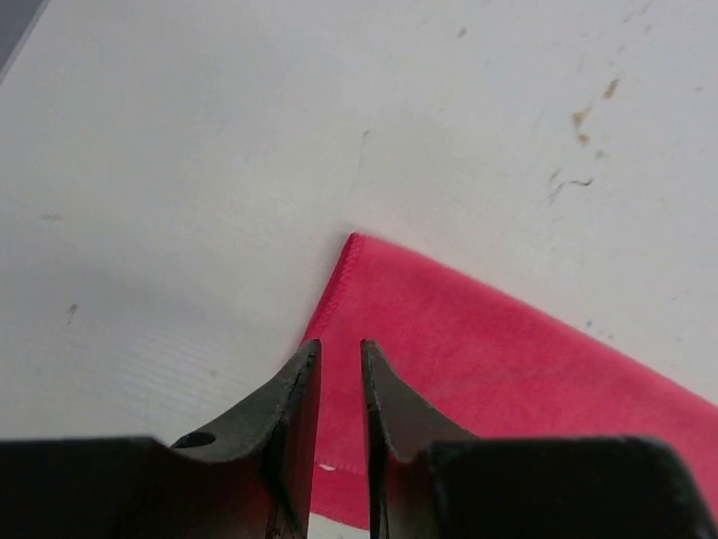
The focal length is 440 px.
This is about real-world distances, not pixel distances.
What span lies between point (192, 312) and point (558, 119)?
0.250 m

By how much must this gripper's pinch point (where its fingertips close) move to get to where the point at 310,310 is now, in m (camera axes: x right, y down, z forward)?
(-0.023, -0.004, 0.097)

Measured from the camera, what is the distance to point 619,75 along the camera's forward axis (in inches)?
11.25

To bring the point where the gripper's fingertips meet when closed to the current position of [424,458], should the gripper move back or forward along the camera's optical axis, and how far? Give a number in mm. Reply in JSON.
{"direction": "back", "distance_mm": 114}

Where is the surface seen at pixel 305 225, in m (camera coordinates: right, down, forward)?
(-0.034, -0.027, 0.246)

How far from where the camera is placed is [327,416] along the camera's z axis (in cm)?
24.3

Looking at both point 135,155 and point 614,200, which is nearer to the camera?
point 135,155

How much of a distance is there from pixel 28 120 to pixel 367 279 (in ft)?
0.635

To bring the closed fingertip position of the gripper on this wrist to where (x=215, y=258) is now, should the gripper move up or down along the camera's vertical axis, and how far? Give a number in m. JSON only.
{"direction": "up", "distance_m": 0.032}

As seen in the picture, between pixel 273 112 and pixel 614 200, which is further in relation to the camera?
pixel 614 200

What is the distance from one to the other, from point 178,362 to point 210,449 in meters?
0.185

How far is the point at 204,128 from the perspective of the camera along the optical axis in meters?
0.237

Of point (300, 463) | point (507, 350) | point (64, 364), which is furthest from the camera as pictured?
point (507, 350)

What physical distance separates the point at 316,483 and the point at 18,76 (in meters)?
0.264

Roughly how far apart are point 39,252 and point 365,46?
0.685 ft

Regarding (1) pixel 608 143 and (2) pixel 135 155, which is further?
(1) pixel 608 143

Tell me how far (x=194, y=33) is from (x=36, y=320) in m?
0.173

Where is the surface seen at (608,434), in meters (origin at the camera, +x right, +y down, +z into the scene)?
(0.152, 0.101, 0.272)

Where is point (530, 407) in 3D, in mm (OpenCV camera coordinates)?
(98, 80, 261)

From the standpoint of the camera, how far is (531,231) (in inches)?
10.68

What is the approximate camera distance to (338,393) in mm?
245

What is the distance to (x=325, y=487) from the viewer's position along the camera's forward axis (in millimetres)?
241

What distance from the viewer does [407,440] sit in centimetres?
7.0

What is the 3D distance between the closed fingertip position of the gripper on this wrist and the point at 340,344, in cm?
9.9

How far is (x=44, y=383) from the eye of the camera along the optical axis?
22.0cm

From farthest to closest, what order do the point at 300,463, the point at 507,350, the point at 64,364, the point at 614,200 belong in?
1. the point at 614,200
2. the point at 507,350
3. the point at 64,364
4. the point at 300,463

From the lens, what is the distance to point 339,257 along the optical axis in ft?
0.816
